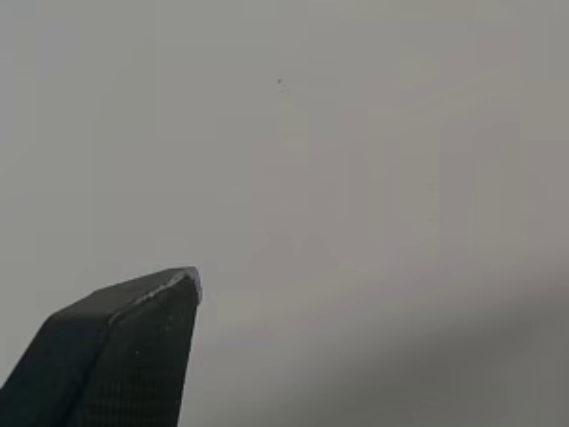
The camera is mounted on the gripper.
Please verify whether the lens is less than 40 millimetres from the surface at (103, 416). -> no
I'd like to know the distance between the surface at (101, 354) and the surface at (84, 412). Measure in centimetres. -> 0.6 centimetres
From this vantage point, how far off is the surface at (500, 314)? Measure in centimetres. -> Its depth is about 12.7 centimetres.
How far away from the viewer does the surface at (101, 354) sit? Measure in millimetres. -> Close to 73 millimetres.
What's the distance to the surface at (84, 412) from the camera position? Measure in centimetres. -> The depth is 6.8 centimetres.
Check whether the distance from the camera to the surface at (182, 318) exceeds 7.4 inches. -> no
